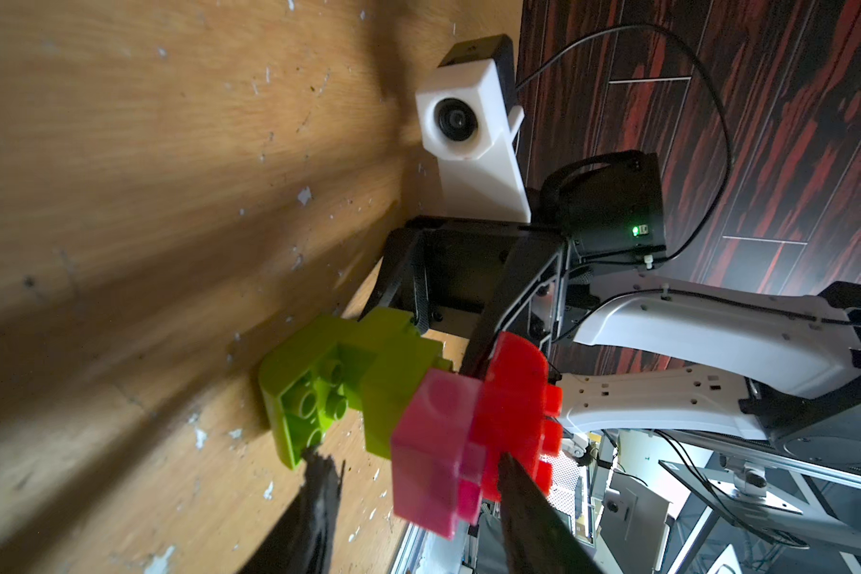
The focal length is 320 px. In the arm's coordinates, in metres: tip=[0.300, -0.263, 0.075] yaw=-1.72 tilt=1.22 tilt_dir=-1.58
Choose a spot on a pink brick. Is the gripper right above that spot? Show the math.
Pink brick: at (434, 436)
Spot straight below the gripper: (413, 473)
Gap right in the image ≈ 0.001 m
Gap up in the image ≈ 0.013 m
Image right, in the arm's axes = (cos(yaw), sin(yaw)) = (cos(-1.72), sin(-1.72)) = (-0.149, -0.989)
Image up, in the arm's axes = (-sin(yaw), cos(yaw)) = (0.989, -0.149)
Move = gap right × image right + gap up × image up = 0.001 × (-0.149, -0.989) + 0.013 × (0.989, -0.149) = (0.013, -0.003) m
New position = tip + move = (0.300, -0.263) + (0.013, -0.003) = (0.313, -0.266) m
Distance to move = √(0.013² + (-0.003)²) = 0.013 m
Lined up (within 0.02 m)? 0.013 < 0.02, so yes
